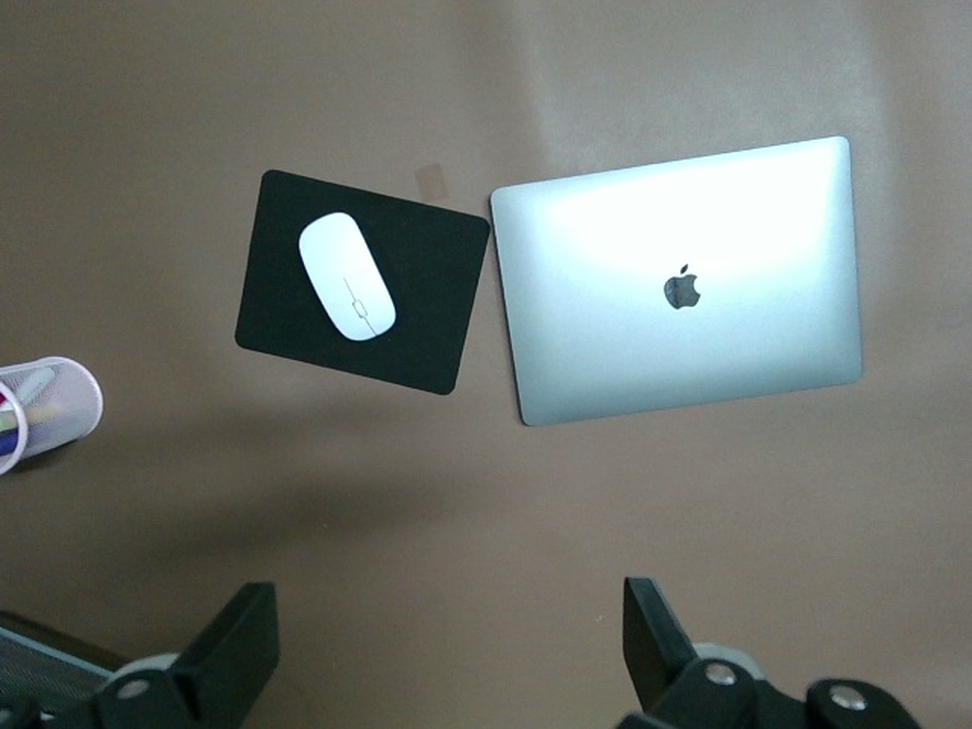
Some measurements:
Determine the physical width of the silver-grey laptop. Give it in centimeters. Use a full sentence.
In reality, the silver-grey laptop is 20.8 cm wide.
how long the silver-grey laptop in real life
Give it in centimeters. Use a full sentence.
At its longest, the silver-grey laptop measures roughly 29.8 cm.
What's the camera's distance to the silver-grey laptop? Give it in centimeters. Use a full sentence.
The z-distance from the camera to the silver-grey laptop is 50.4 cm.
